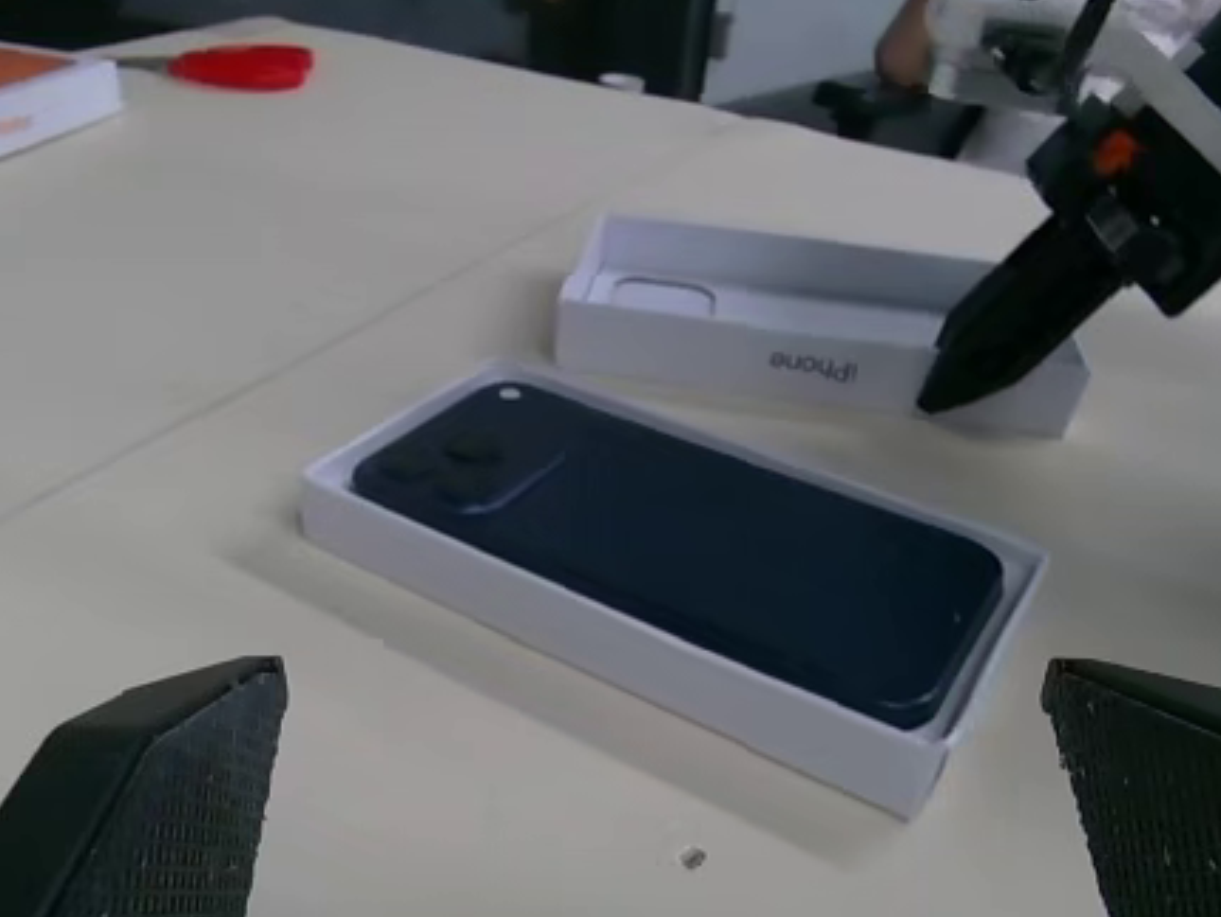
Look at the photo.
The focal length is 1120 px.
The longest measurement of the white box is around 0.170 m.
